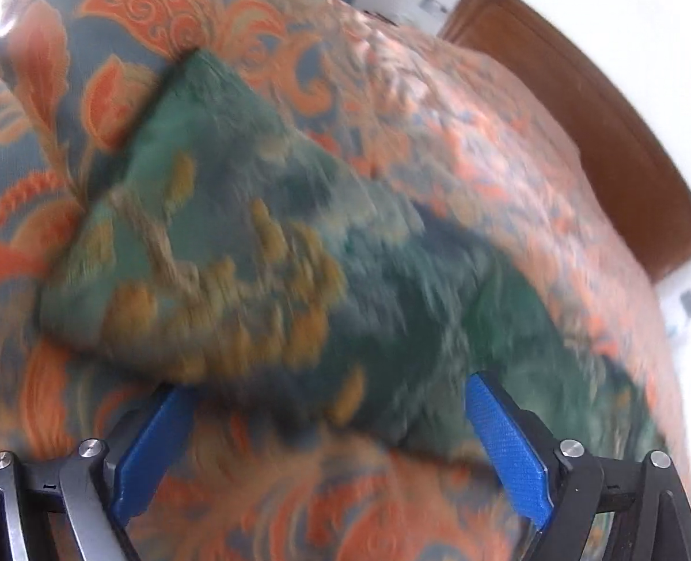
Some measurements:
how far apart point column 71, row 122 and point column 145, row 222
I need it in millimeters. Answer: 50 millimeters.
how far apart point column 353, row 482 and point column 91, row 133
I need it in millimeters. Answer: 176 millimeters.
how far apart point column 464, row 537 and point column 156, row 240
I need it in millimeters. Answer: 210 millimeters.
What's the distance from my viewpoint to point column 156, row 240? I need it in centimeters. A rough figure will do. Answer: 9 centimeters.
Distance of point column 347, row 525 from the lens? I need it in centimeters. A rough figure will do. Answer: 13 centimeters.
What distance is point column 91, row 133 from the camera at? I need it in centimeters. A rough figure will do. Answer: 9 centimeters.
